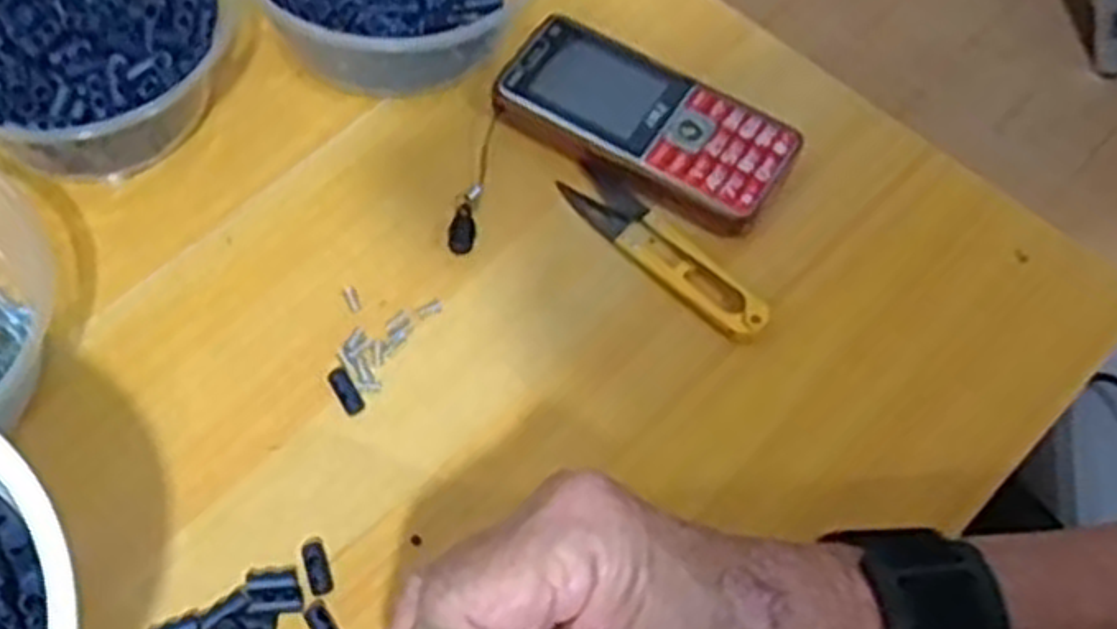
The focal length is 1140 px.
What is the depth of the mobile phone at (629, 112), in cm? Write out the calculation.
Opposite edges: (512, 58), (775, 189)
Physical size across the line of sight ≈ 12.8 cm
Size in the image = √((775 - 512)² + (189 - 58)²) = 294 px
Depth = focal length × physical size / size in the image = 1140 × 12.8 / 294 = 49.6 cm
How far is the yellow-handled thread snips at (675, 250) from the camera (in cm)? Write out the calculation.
Opposite edges: (561, 180), (749, 339)
Physical size across the line of sight ≈ 10.3 cm
Size in the image = √((749 - 561)² + (339 - 180)²) = 246 px
Depth = focal length × physical size / size in the image = 1140 × 10.3 / 246 = 47.7 cm
